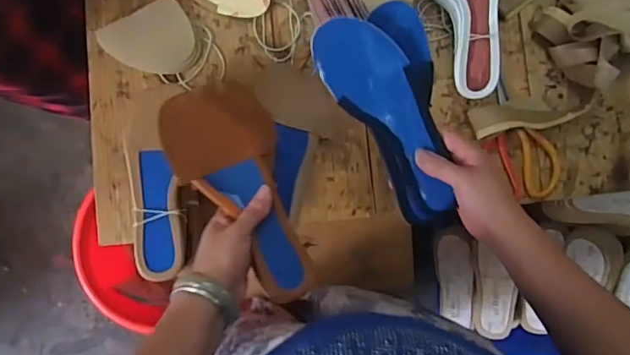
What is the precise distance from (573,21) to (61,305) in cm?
134.8

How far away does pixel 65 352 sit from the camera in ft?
4.481

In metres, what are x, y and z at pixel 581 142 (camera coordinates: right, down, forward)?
(0.385, -0.051, 0.726)

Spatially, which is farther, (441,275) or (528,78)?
(441,275)

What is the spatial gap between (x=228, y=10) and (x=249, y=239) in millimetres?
342

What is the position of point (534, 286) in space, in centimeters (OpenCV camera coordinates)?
(20.2, 10.1, 47.1)

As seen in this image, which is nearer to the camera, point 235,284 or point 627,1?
point 235,284

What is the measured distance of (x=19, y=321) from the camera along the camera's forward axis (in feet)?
4.556

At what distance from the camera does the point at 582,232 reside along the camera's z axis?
1123 millimetres

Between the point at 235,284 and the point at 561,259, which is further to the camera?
the point at 235,284

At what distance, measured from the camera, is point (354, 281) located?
93.6 centimetres

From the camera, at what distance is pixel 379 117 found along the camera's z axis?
516mm

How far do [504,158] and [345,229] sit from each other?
1.055 ft

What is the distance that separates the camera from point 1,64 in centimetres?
67.2

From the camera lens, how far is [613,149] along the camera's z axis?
728 millimetres

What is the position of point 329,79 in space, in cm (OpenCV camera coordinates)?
(1.4, -9.4, 49.7)

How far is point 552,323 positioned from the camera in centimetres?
46.2

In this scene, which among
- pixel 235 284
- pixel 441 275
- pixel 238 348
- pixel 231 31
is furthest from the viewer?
pixel 441 275

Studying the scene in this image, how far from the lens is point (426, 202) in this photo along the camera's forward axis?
549mm

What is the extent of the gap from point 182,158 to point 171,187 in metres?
0.066

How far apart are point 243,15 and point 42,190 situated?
3.206 feet

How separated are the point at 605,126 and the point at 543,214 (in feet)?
1.610

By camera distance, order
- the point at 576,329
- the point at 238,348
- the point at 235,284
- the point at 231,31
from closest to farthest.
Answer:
the point at 576,329 → the point at 235,284 → the point at 238,348 → the point at 231,31
